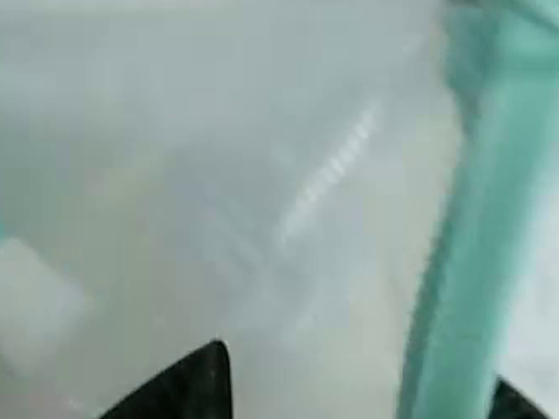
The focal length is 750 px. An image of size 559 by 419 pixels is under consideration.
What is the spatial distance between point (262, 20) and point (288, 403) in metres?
0.08

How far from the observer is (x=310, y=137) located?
15.4cm

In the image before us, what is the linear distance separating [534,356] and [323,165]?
5.8cm

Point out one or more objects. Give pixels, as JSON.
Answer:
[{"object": "teal zip strip", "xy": [469, 256]}]

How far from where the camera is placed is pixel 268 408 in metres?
0.16

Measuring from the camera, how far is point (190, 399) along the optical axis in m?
0.12

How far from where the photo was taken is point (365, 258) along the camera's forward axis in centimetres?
15.3

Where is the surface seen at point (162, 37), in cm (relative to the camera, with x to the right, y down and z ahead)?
(-2.4, -3.4, 15.5)

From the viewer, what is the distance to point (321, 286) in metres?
0.15

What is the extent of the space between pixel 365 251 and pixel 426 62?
39 mm

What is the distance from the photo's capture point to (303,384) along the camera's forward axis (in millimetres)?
156

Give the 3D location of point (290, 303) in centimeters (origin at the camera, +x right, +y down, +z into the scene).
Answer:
(0.2, 2.0, 15.5)

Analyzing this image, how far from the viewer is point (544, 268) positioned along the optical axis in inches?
5.88

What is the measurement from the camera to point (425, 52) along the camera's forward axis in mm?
149

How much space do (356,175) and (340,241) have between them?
0.01 m
